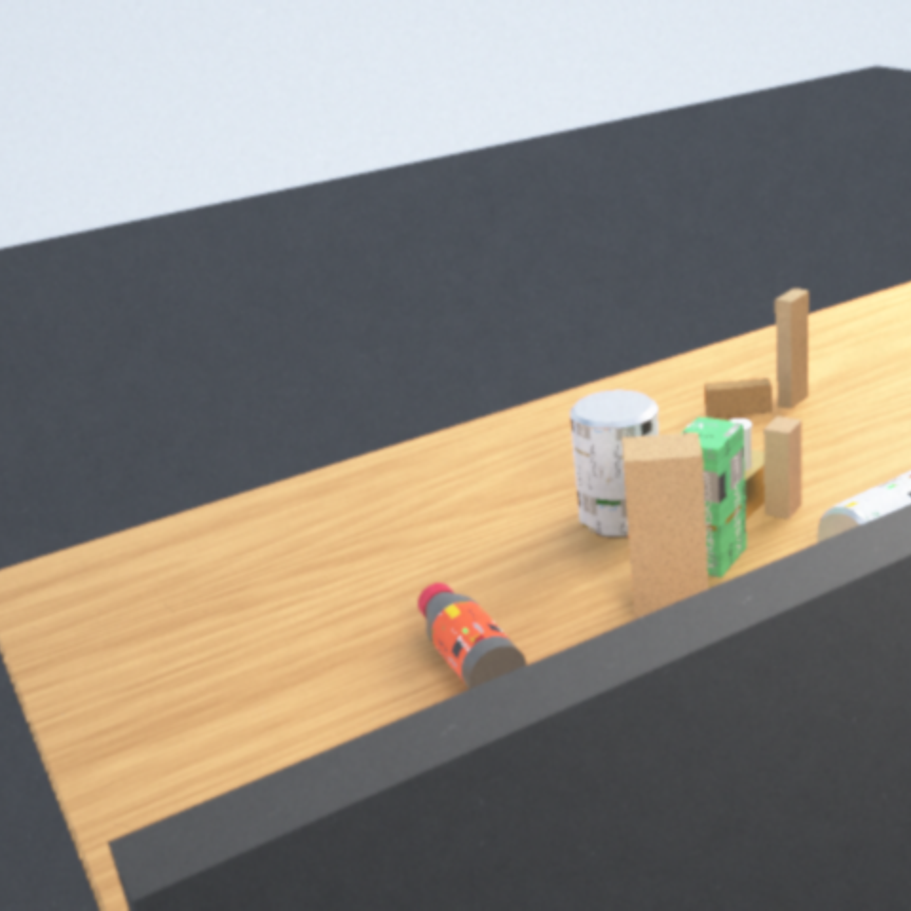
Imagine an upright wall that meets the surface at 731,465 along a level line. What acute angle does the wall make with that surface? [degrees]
Roughly 0°.
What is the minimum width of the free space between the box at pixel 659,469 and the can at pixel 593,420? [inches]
Roughly 3.3 inches.
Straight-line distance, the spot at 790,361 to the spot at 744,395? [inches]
Roughly 2.2 inches.
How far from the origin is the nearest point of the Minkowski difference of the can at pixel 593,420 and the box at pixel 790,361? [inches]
Roughly 9.4 inches.
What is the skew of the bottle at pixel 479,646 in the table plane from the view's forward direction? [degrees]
Roughly 20°.
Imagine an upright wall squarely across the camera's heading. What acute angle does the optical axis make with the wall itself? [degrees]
Roughly 65°.
